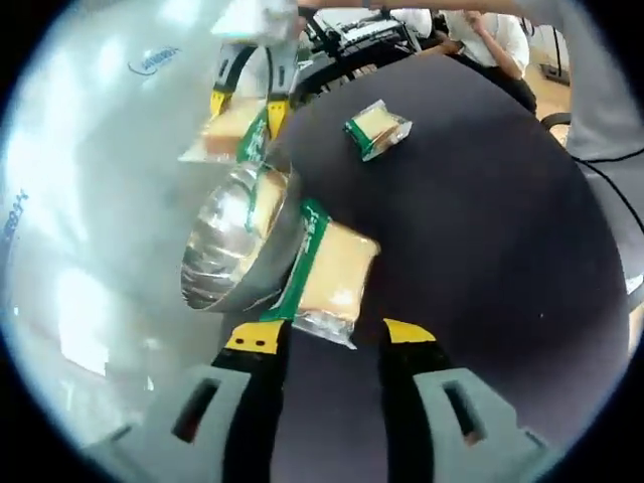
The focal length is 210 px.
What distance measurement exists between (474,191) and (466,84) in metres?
0.338

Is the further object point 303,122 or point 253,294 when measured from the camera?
point 303,122

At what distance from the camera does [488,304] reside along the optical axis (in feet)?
0.540

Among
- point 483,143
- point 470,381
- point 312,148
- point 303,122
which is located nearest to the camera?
point 470,381

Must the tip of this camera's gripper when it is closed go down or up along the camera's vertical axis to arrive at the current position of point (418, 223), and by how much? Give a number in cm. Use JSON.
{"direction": "up", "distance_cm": 6.5}

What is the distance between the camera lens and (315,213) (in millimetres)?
237

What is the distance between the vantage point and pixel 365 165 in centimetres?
37.0

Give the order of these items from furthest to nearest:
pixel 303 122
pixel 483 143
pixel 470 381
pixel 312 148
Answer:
pixel 303 122 → pixel 312 148 → pixel 483 143 → pixel 470 381

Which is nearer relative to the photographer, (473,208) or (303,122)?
(473,208)

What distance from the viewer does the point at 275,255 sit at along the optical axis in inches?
8.46

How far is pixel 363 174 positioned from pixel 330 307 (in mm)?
240

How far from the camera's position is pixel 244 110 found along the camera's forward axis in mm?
226

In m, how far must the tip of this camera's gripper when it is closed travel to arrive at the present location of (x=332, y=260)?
0.109

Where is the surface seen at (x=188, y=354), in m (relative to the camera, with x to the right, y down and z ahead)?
(-0.288, 0.246, 0.317)

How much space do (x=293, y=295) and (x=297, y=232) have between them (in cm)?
7.0

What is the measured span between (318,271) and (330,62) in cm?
125.0

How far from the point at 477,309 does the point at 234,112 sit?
1.190 feet

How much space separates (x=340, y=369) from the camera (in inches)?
8.65

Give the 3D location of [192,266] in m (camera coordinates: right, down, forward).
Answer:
(-0.238, 0.054, 0.317)

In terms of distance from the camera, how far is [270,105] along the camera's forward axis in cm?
21.0

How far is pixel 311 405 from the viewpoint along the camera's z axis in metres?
0.209

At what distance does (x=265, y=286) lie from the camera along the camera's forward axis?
0.221 meters

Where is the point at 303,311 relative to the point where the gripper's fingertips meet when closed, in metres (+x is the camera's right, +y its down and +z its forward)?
(-0.023, 0.027, 0.083)

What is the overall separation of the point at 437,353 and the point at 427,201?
0.233m

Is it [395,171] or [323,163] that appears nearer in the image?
[395,171]

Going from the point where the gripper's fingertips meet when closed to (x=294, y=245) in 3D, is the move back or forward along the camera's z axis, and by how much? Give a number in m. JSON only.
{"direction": "forward", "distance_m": 0.112}

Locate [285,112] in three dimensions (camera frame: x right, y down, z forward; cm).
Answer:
(-5.1, -14.6, 22.0)
